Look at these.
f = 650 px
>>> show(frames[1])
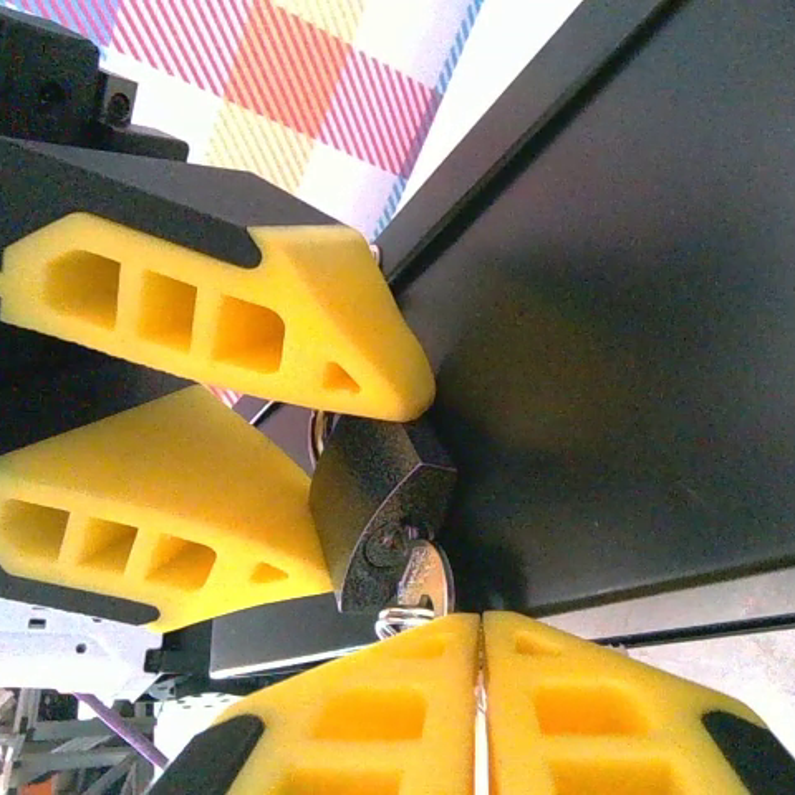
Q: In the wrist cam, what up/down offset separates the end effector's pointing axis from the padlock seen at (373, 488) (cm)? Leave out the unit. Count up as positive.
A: 1.4
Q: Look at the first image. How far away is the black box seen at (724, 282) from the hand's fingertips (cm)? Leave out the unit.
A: 5.9
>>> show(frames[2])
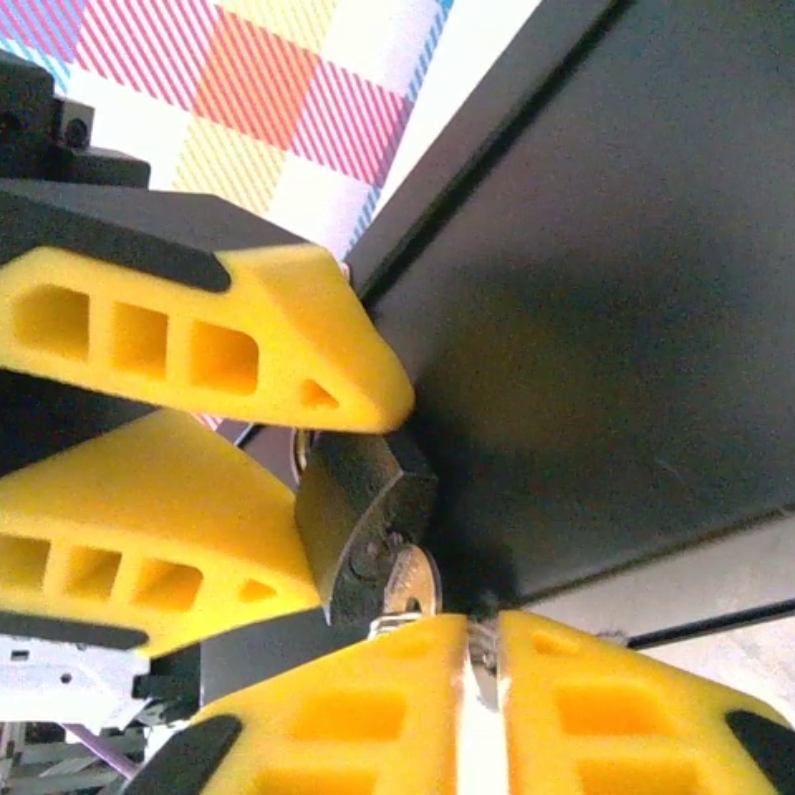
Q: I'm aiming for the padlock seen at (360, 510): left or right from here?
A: left
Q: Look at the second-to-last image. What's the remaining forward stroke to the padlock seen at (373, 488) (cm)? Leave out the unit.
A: 1.9
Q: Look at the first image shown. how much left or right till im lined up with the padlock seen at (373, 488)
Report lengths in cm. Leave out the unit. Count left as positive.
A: 1.7
